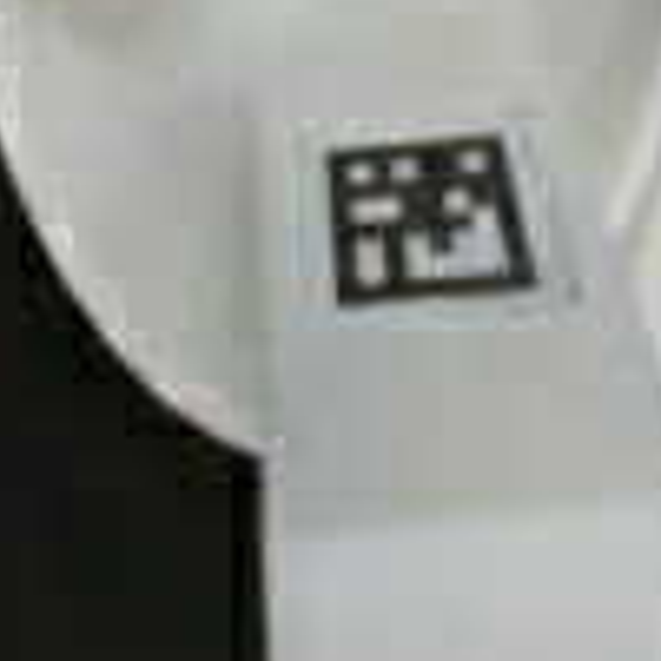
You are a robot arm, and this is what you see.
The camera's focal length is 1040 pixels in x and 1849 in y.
Let me know the depth of the surface at <247, 294>.
Around 6.3in.
Find which of the surface at <558, 366> and the surface at <499, 155> lies farther from the camera.
The surface at <499, 155>.
What's the distance to the surface at <82, 29> from the camera position?
Around 6.2in.
Depth to the surface at <347, 267>, please.
Around 4.1in.
Estimate the camera's range to the surface at <327, 82>.
Around 5.1in.
What is the depth value of the surface at <241, 128>?
Around 6.3in.
How far apart, point to point, are the surface at <499, 155> and the surface at <247, 294>?
Around 2.1in.
